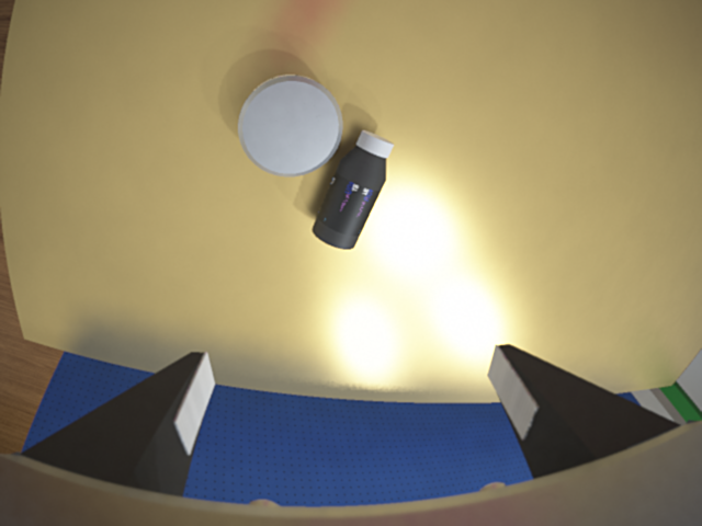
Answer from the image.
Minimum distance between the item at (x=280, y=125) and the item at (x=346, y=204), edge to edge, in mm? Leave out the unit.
11
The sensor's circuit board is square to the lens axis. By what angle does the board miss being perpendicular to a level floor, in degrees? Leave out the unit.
56
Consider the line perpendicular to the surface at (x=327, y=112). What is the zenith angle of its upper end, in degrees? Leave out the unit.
0
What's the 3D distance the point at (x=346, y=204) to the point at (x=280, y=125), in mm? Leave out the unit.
87
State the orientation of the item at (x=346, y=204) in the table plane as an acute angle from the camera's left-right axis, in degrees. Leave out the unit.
67
